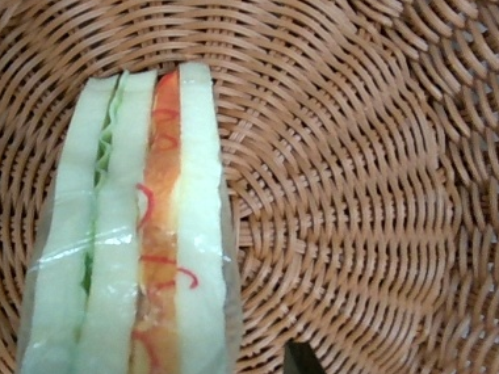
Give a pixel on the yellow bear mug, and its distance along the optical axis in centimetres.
No yellow bear mug in view, so I can't say.
Gripper-to-sandwich seen at (128,312) alignment offset, please.
0.0cm left and 2.7cm up, roughly.
